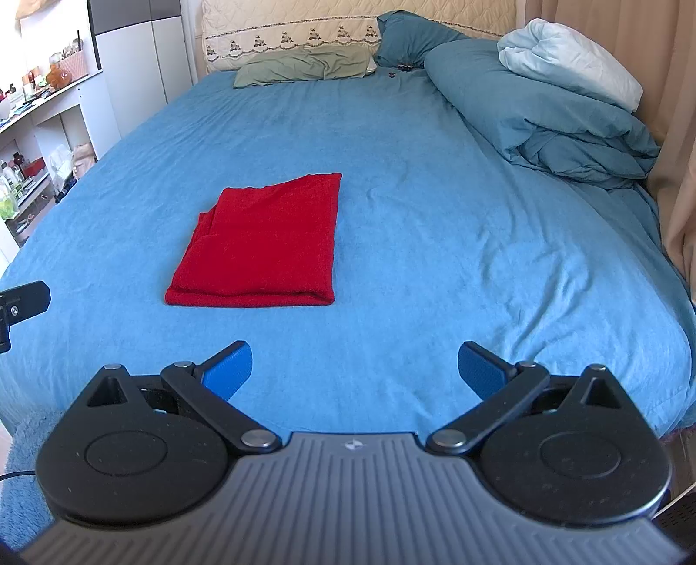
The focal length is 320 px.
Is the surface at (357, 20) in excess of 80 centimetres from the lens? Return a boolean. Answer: true
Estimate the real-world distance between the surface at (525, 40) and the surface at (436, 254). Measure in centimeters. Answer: 71.6
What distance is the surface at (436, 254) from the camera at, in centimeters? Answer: 51.9
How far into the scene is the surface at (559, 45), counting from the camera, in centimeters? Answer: 51.1
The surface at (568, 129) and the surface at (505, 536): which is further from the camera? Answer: surface at (568, 129)
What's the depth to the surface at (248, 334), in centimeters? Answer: 41.4
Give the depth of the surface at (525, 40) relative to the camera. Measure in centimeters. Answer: 61.7
